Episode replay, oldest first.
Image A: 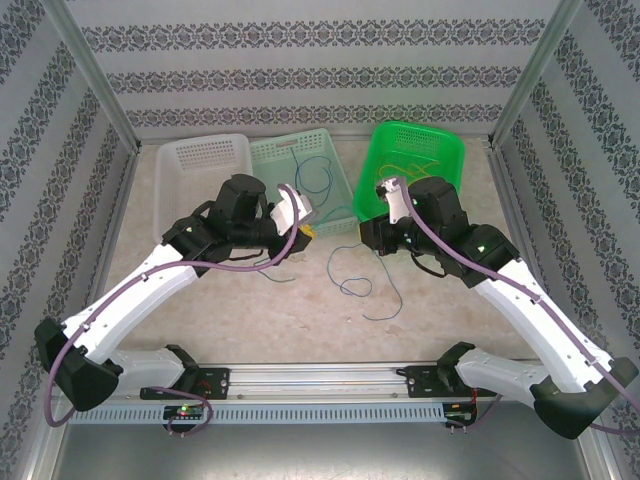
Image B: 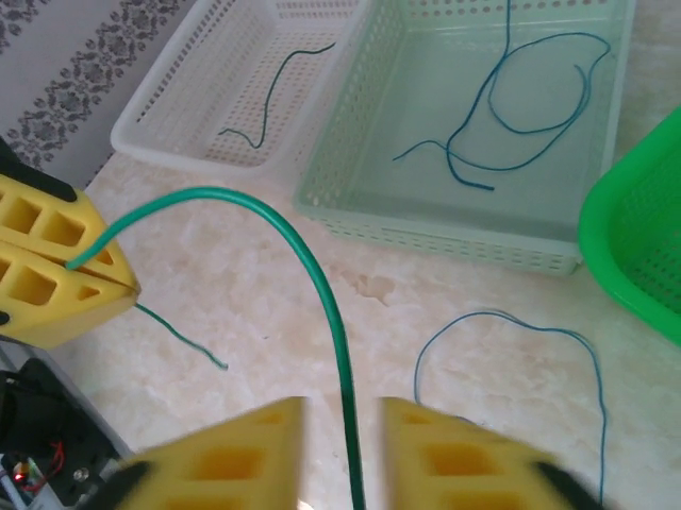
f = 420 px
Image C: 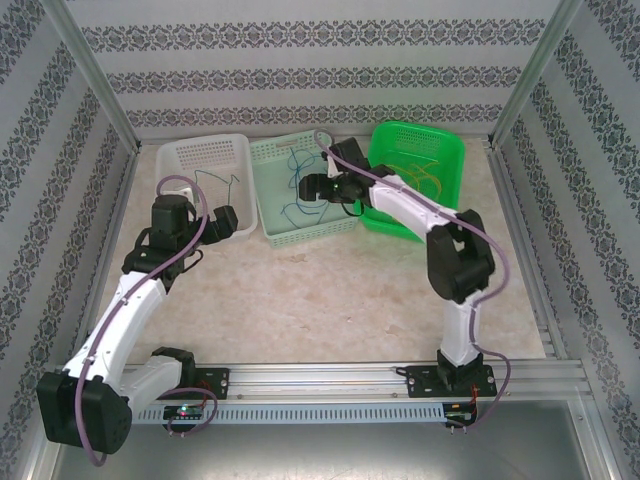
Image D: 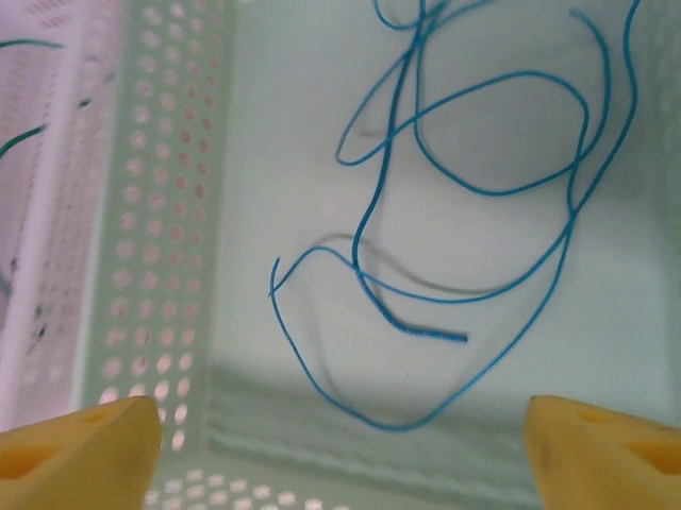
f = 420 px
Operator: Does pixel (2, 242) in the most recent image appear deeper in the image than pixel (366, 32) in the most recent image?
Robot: yes
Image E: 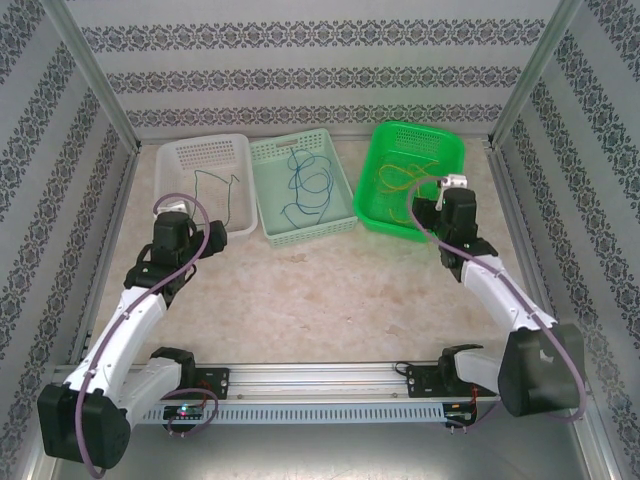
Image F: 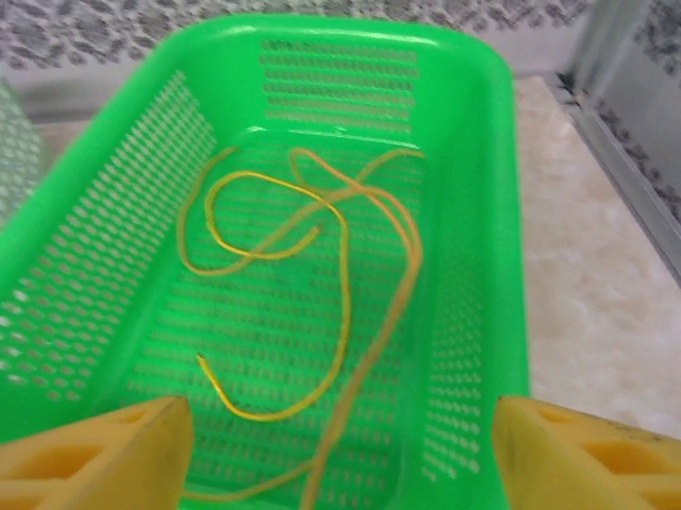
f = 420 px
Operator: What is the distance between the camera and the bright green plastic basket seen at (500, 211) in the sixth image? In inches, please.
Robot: Maybe 8.4 inches.
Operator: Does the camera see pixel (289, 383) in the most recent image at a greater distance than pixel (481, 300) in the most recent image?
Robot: yes
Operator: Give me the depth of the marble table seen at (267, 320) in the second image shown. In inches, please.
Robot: I'd say 17.6 inches.
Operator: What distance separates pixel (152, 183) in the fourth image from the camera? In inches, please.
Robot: Around 9.0 inches.
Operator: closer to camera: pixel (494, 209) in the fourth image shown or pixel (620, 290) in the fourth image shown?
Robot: Pixel (620, 290) in the fourth image shown is the nearer one.
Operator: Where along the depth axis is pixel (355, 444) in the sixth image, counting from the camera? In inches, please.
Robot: 9.5 inches from the camera.
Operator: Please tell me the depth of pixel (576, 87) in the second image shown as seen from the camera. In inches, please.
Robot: Estimated at 16.9 inches.
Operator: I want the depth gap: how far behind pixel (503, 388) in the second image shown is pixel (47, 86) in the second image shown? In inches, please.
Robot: Looks like 10.8 inches.
